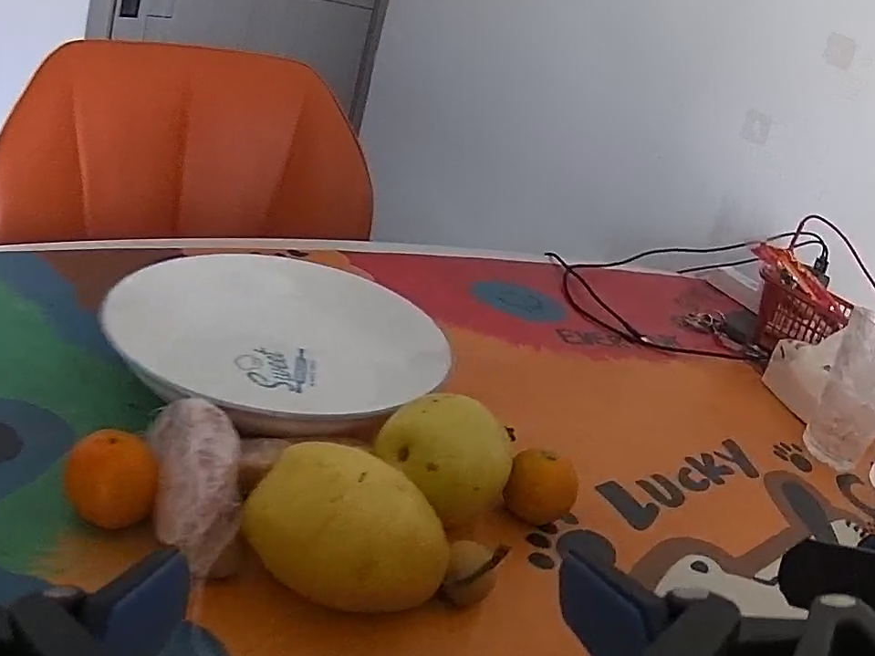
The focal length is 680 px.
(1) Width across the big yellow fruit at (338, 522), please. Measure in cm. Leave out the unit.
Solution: 7.7
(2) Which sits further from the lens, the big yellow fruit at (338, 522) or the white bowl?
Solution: white bowl
